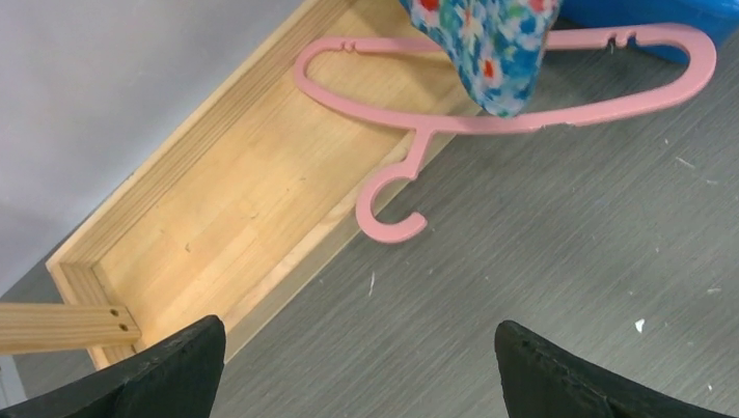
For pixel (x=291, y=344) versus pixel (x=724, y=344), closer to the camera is pixel (x=724, y=344).
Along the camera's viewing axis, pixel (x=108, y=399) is 76 mm out.
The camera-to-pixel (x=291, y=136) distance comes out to 419 mm.
